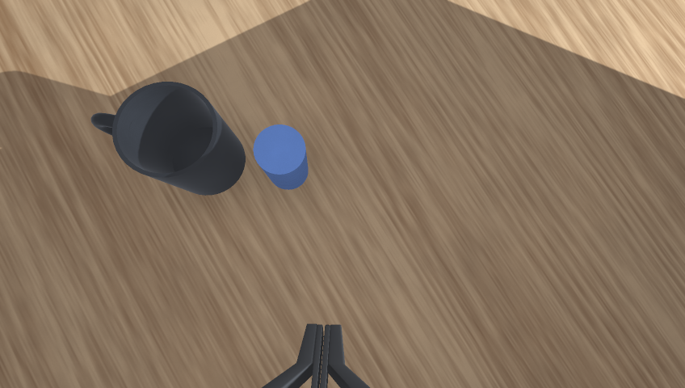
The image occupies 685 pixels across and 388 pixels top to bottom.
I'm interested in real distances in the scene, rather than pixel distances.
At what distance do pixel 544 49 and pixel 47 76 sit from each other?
53.1 centimetres

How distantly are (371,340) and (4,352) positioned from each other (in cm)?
32.0

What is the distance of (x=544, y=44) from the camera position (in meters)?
0.350

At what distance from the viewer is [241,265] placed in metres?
0.285

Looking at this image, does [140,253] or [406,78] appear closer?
[140,253]

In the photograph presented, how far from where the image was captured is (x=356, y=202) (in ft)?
0.996

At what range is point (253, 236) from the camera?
11.43 inches

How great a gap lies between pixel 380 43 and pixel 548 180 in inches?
9.34

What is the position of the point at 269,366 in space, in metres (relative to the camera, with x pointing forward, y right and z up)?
(0.274, -0.067, -0.158)

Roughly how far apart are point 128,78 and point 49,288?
0.210m

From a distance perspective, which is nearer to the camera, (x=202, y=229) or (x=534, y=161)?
(x=202, y=229)

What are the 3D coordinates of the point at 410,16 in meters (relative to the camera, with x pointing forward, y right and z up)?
(0.340, 0.077, 0.201)

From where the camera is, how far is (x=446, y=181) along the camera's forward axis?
0.315 metres

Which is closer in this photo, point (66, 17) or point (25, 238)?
point (25, 238)

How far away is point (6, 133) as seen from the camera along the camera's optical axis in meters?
0.285

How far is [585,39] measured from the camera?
356 mm

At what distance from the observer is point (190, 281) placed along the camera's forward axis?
279 millimetres
